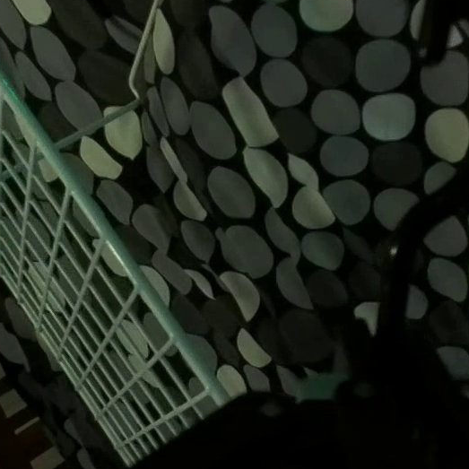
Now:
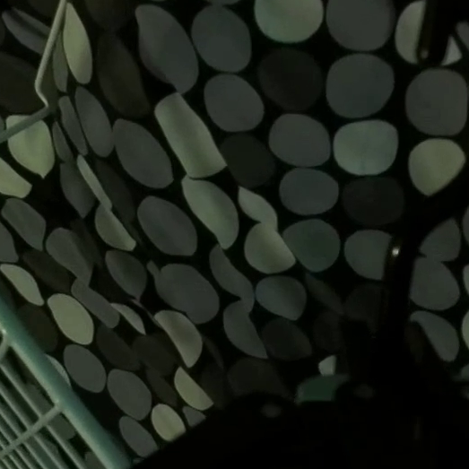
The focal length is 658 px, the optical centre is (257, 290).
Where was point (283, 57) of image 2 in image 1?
[322, 44]
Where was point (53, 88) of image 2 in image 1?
[143, 81]
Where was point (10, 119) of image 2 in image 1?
[107, 110]
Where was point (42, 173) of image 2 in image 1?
[131, 156]
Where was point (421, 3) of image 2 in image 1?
[424, 0]
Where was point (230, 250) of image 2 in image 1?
[280, 209]
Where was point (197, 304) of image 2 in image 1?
[255, 261]
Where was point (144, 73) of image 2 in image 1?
[215, 62]
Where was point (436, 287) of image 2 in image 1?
[448, 235]
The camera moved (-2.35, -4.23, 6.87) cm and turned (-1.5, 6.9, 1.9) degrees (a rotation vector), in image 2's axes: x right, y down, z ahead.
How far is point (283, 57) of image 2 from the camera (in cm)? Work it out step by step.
In image 1: (322, 44)
Lens distortion: small
Without the rotation = (322, 44) rotated by (1.5, -6.9, -1.9) degrees = (234, 24)
Disparity in x = 234 − 283 = -49 px
Pixels from centre = 234 − 257 = -23 px
Depth = (focal length × move right − pixels from centre × move ahead) ÷ disparity = (658 × (-2.35) − (-23) × 6.87) ÷ (-49) = (-1546.3 − (-158.01)) ÷ (-49) = -1388.29 ÷ (-49) = 28.3 cm
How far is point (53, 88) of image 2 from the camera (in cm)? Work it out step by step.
In image 1: (143, 81)
Lens distortion: small
Without the rotation = (143, 81) rotated by (1.5, -6.9, -1.9) degrees = (50, 61)
Disparity in y = 61 − 88 = -27 px
Pixels from centre = 61 − 290 = -229 px
Depth = (focal length × move down − pixels from centre × move ahead) ÷ disparity = (658 × (-4.23) − (-229) × 6.87) ÷ (-27) = (-2783.34 − (-1573.23)) ÷ (-27) = -1210.11 ÷ (-27) = 44.8 cm
